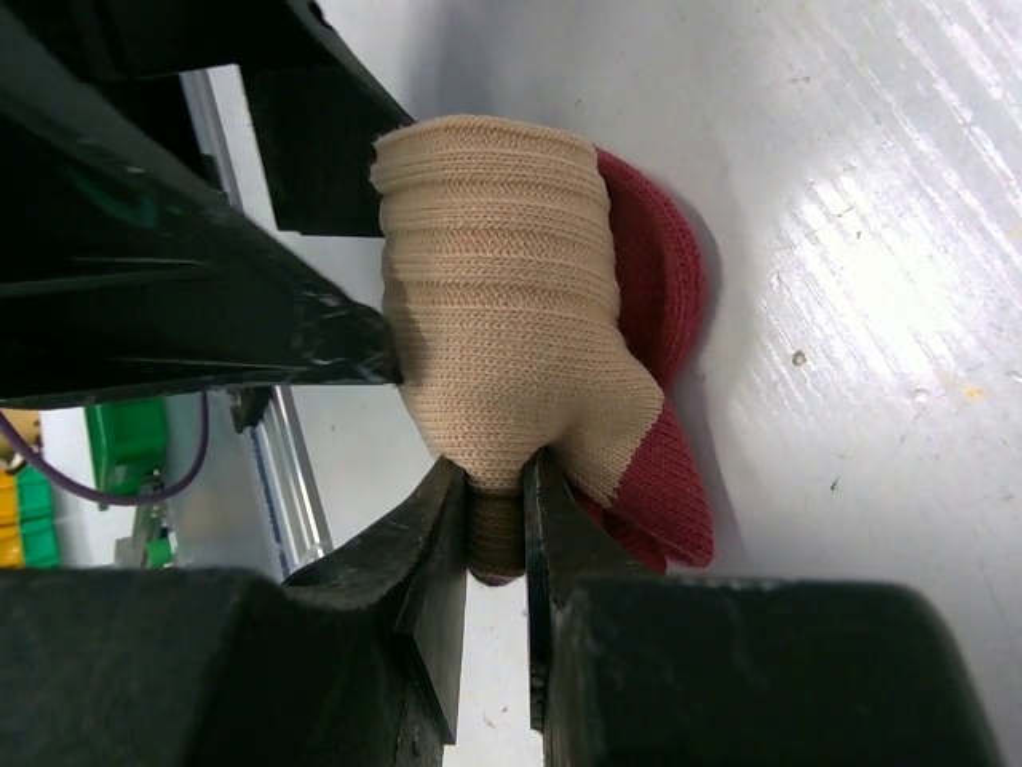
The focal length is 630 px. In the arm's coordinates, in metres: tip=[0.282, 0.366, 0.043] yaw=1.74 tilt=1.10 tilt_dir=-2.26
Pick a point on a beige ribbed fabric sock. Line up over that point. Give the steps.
Beige ribbed fabric sock: at (519, 366)
Going straight down, the gripper lands at: (590, 441)
Offset right in the image ≈ 0.025 m, after correcting for the viewing angle (in raw pixels, the point is left of the landing spot)
Offset up in the image ≈ 0.025 m
Image right, in the arm's axes = (cos(yaw), sin(yaw)) = (cos(1.74), sin(1.74)) = (-0.168, 0.986)
Image up, in the arm's axes = (-sin(yaw), cos(yaw)) = (-0.986, -0.168)
Move = offset right × image right + offset up × image up = 0.025 × (-0.168, 0.986) + 0.025 × (-0.986, -0.168) = (-0.029, 0.020) m
Goal = tip + move = (0.282, 0.366) + (-0.029, 0.020) = (0.253, 0.386) m
Distance to move = √((-0.029)² + 0.020²) = 0.035 m
Lined up to begin with (within 0.02 m)? 0.035 ≥ 0.02, so no
